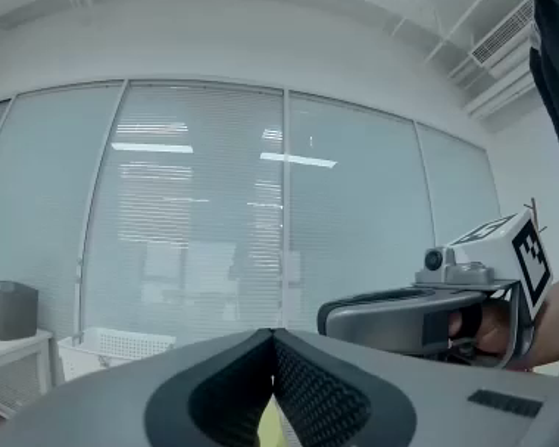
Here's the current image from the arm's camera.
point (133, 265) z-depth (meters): 1.00
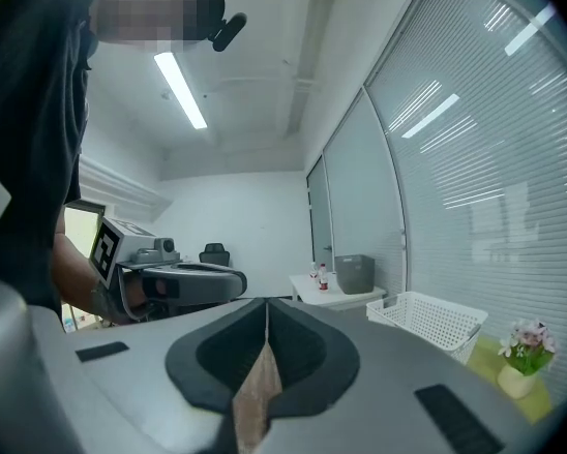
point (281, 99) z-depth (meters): 2.12
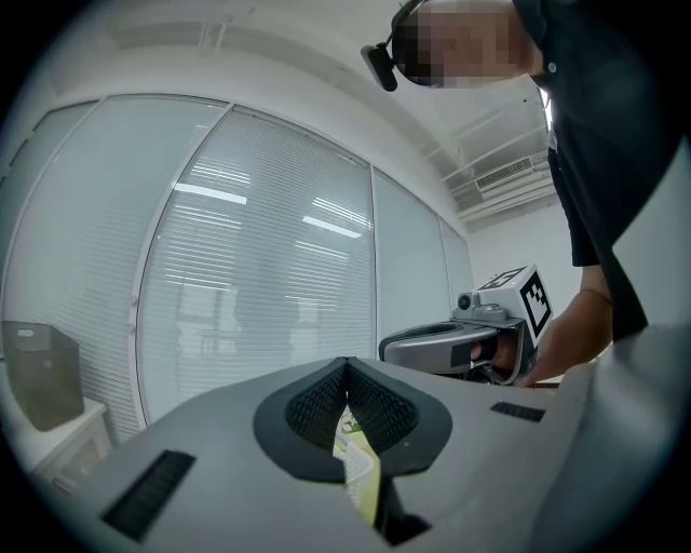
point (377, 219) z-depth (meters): 1.03
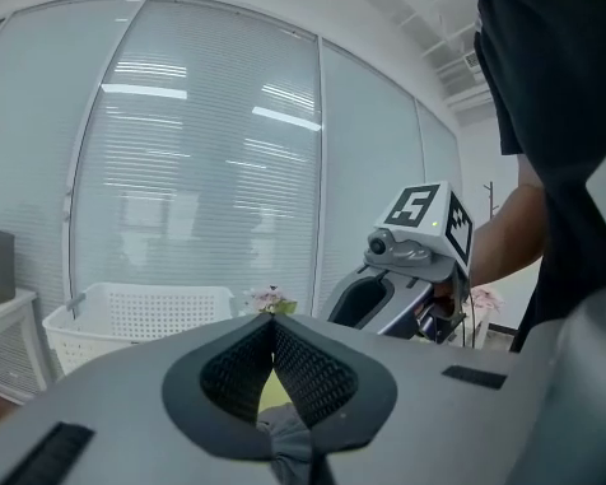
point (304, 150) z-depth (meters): 0.86
